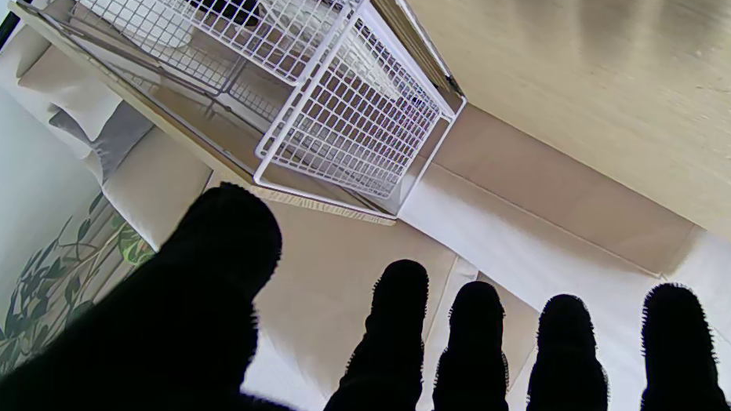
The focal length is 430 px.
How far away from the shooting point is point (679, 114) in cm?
19.7

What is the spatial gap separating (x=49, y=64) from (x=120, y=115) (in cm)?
21.2

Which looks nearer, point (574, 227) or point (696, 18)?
point (696, 18)

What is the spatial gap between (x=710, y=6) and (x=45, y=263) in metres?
0.83

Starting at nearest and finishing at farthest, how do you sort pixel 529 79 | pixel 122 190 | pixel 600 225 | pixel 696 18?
pixel 696 18 < pixel 529 79 < pixel 600 225 < pixel 122 190

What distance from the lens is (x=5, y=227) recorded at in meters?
0.82

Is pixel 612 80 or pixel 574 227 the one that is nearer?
pixel 612 80

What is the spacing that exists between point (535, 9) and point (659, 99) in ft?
0.25

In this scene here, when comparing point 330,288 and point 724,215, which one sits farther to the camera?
point 330,288

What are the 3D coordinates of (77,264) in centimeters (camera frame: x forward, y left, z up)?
(65.7, 39.4, -8.1)

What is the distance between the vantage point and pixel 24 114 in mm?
849

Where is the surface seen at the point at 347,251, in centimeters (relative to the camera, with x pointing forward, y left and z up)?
(55.3, 2.0, -5.8)

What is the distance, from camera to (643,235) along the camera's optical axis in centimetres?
41.0

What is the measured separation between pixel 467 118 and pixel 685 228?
0.26m

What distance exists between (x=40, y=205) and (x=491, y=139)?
757 mm

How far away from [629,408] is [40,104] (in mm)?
1020

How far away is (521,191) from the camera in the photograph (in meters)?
0.47

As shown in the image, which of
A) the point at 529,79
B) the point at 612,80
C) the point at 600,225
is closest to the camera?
the point at 612,80

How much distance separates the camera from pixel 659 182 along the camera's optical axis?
295 mm

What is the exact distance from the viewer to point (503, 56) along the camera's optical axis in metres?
0.28

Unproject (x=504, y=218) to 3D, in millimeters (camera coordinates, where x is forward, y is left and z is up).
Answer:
(468, -158, -14)

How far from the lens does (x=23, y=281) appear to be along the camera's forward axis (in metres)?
0.72

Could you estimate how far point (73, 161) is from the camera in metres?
0.79
